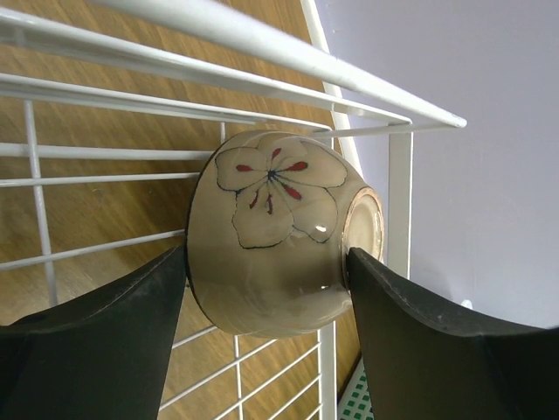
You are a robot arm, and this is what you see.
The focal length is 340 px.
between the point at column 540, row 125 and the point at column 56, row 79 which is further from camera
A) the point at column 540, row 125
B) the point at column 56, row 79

A

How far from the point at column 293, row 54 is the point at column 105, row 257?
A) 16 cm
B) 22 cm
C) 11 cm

A

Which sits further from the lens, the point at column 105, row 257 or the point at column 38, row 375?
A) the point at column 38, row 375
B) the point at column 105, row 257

B

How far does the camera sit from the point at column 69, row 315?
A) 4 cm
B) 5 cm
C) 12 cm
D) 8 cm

D

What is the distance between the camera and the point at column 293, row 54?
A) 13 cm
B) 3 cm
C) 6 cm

C

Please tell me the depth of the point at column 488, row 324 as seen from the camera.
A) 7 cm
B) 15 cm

A

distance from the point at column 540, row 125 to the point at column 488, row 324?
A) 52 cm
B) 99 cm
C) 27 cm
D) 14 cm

C

